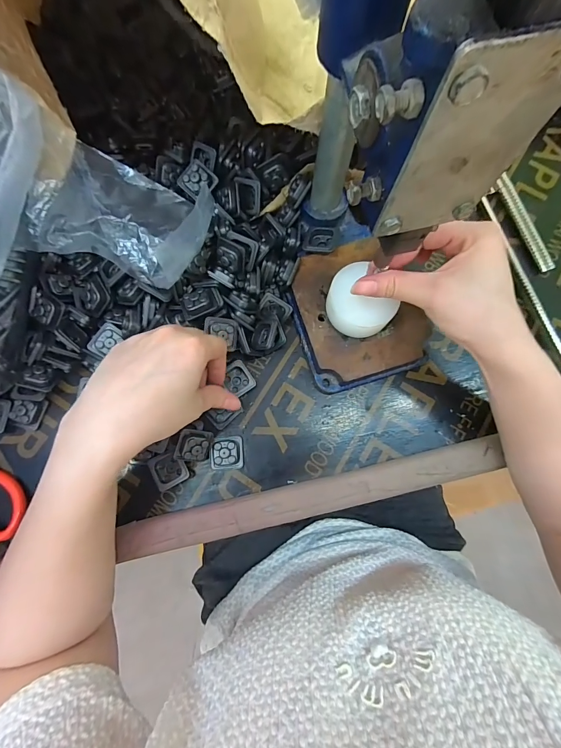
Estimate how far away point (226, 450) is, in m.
0.32
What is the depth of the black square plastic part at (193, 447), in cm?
31.3
